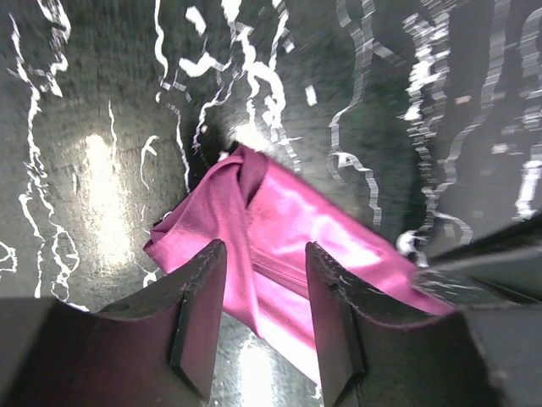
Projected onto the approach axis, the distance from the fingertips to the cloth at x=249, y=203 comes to 37 mm.
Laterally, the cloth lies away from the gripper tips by 11 mm to the left.
